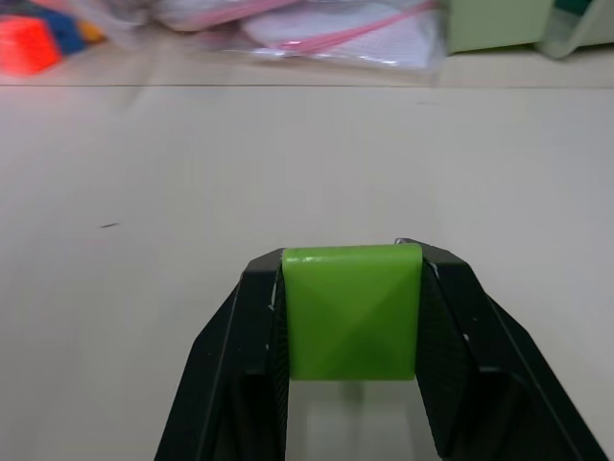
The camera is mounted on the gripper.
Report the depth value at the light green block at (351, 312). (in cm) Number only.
8.0
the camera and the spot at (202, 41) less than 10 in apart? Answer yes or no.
No
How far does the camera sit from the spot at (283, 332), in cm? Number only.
7.5
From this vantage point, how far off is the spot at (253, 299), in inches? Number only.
2.7
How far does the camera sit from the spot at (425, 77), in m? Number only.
0.292
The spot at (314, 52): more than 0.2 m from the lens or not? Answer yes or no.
Yes
